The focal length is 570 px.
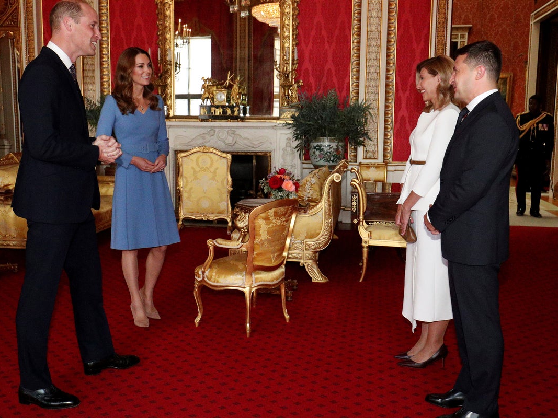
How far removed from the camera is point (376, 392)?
3.05m

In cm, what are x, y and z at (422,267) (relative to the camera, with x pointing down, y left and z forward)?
(32, -79, 316)

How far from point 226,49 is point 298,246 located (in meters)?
4.22

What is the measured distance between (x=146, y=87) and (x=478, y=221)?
2377mm

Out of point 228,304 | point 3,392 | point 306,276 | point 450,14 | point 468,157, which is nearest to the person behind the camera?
point 468,157

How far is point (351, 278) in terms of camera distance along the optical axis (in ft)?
17.8

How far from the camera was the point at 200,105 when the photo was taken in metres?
8.43

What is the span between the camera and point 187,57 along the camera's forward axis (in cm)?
848

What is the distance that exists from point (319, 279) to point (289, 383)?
218 cm

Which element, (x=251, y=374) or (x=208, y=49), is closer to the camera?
(x=251, y=374)

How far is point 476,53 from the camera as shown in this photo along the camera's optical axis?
243 cm

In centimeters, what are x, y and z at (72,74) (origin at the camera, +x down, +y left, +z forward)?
(-66, 101, 280)

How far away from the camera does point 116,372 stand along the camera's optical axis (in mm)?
3249

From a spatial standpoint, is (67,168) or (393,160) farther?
(393,160)

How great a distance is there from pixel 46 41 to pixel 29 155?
7.06 meters

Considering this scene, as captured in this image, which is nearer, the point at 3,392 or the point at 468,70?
the point at 468,70

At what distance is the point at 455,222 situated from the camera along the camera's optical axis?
99.2 inches

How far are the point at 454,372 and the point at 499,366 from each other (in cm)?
85

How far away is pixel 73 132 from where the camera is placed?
2.77 m

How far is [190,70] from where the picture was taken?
27.9ft

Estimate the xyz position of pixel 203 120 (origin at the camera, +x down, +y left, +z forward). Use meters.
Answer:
(-1.29, 1.10, 8.31)

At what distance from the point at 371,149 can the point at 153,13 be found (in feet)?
12.6

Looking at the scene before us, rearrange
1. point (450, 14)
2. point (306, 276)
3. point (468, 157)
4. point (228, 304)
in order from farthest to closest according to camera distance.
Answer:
point (450, 14) → point (306, 276) → point (228, 304) → point (468, 157)
